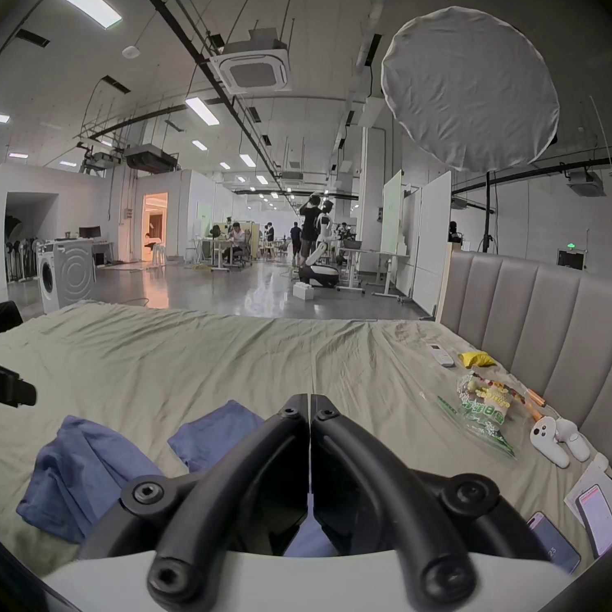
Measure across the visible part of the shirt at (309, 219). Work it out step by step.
Physical size ≈ 63.5 cm
Opposite edges: (308, 240), (310, 206)
Apparent size = √((310 - 308)² + (240 - 206)²) = 34 px
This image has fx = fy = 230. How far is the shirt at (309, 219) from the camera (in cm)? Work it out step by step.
Distance from the camera = focal length × physical size / apparent size = 230 × 63.5 / 34 = 429.6 cm
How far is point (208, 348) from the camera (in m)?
0.65
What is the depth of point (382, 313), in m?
2.85
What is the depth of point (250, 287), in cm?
386.7
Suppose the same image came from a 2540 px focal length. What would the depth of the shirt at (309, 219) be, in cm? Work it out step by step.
Distance from the camera = focal length × physical size / apparent size = 2540 × 63.5 / 34 = 4743.8 cm
